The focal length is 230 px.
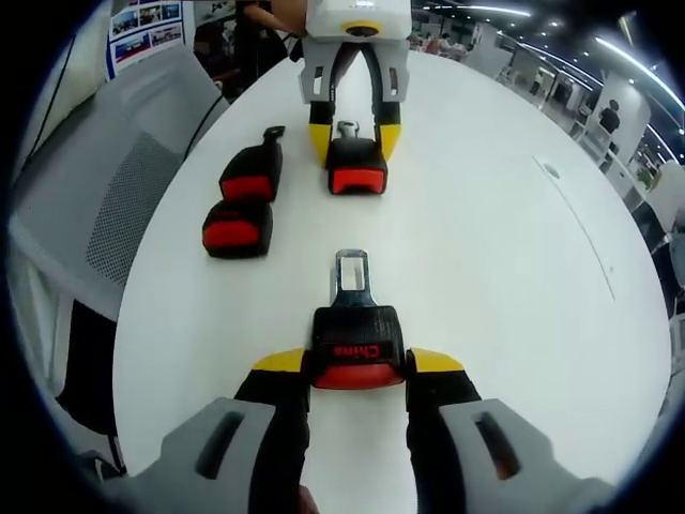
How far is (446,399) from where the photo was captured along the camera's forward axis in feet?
0.210

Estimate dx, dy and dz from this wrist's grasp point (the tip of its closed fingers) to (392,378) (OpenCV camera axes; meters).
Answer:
(0.019, 0.004, -0.016)

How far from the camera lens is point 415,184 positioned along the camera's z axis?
0.227 meters

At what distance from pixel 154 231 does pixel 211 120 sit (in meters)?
0.273

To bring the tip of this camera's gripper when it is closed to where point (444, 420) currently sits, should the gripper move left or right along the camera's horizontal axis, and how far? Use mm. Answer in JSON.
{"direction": "right", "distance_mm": 26}

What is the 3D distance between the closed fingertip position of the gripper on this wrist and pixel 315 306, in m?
0.046

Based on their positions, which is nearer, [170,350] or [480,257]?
[170,350]

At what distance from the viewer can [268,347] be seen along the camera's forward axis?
132mm

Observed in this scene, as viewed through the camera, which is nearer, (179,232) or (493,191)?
(179,232)

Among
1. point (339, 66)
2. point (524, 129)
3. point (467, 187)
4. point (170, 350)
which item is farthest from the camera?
point (524, 129)

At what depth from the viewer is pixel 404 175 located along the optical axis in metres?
0.234

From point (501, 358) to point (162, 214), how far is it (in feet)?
1.155

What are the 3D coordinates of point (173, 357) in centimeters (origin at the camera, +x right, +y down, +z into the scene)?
(-12.7, 7.3, 11.7)

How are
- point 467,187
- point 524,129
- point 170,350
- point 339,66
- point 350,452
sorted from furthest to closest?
point 524,129
point 467,187
point 339,66
point 170,350
point 350,452

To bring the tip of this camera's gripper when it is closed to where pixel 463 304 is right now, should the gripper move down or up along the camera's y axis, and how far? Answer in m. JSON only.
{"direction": "up", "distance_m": 0.026}

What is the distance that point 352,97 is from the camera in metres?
0.348

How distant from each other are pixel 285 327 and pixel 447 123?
39.0cm

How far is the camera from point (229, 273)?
15.8 centimetres

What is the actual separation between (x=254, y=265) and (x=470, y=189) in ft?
0.803

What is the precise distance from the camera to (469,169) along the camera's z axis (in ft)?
0.839

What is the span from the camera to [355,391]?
12.1cm

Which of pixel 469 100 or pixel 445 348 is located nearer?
pixel 445 348

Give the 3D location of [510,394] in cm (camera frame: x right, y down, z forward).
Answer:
(12.1, 10.3, 11.5)

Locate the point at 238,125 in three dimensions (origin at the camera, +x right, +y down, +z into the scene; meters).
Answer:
(-0.180, -0.214, 0.295)

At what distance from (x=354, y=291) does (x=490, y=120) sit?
1.585ft

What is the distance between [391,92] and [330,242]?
0.493 feet

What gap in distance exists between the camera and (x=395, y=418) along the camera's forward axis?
0.111 metres
